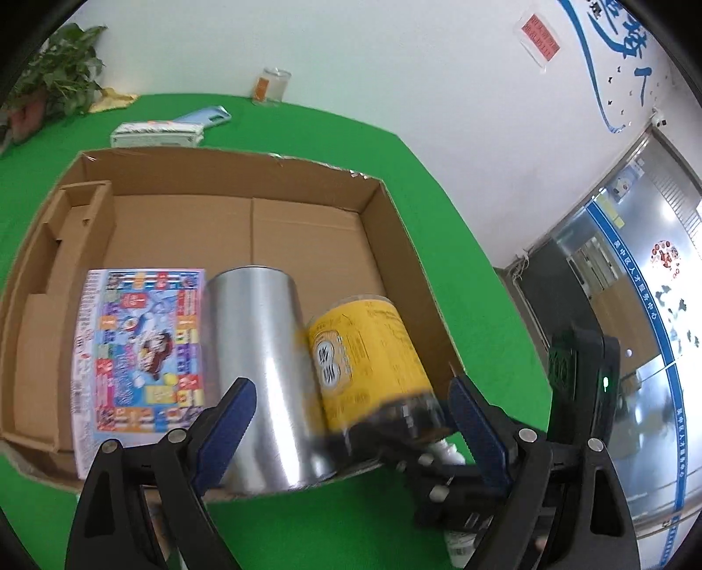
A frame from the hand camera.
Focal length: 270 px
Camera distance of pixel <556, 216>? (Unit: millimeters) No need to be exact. 1799 millimetres
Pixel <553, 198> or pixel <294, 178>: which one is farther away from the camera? pixel <553, 198>
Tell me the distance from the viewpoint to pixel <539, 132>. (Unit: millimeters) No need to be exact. 996 millimetres
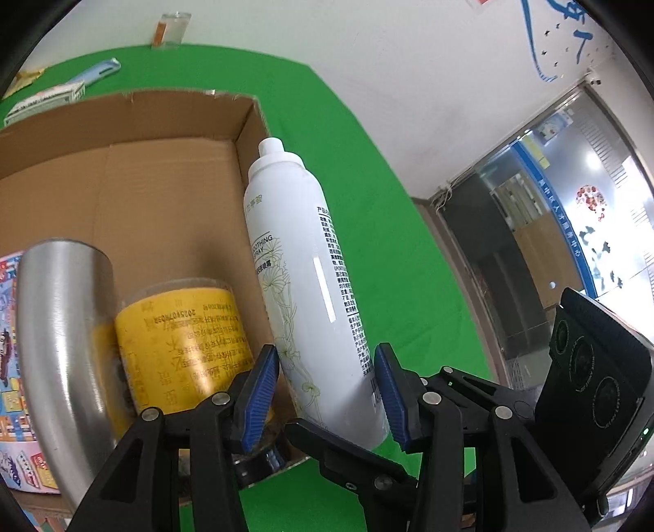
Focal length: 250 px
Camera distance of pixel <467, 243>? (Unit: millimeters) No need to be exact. 2320 millimetres
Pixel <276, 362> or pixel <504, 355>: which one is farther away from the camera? pixel <504, 355>
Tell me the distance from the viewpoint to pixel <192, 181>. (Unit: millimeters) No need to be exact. 245 millimetres
